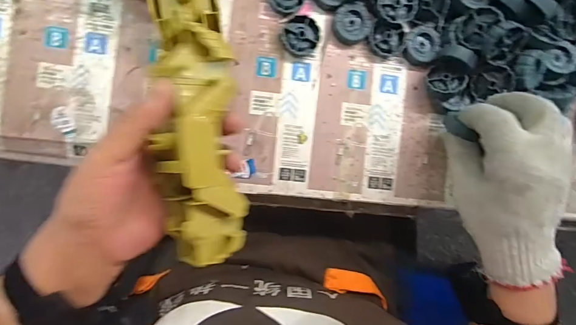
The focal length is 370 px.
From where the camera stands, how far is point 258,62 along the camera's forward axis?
371 millimetres

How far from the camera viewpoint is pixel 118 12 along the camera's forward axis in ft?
1.16

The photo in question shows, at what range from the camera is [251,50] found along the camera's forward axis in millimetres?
369

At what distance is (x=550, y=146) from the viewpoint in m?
0.31

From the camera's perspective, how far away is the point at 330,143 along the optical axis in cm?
38.4

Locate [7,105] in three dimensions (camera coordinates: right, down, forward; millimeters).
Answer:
(-265, -54, 345)

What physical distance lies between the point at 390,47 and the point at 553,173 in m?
0.19

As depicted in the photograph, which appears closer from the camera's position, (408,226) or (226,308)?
(226,308)

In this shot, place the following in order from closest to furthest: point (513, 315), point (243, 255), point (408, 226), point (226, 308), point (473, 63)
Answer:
1. point (226, 308)
2. point (513, 315)
3. point (473, 63)
4. point (243, 255)
5. point (408, 226)

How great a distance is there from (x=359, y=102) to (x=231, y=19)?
156mm

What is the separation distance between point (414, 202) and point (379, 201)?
0.130ft

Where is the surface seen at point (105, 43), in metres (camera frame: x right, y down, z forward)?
(-0.176, -0.115, 0.353)

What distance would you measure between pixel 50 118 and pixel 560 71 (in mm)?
515

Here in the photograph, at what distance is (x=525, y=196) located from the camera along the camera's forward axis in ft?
0.99

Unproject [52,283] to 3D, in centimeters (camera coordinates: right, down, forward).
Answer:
(-15.7, 8.1, 24.4)

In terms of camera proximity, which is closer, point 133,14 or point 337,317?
point 337,317

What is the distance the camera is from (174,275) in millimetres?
390

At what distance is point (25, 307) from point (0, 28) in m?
0.26

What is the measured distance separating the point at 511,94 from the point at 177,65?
300mm

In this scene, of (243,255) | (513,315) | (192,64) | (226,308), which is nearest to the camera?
(192,64)

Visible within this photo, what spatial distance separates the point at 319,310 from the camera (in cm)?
31.6

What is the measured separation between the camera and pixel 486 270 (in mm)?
340

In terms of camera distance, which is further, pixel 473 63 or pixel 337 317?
pixel 473 63
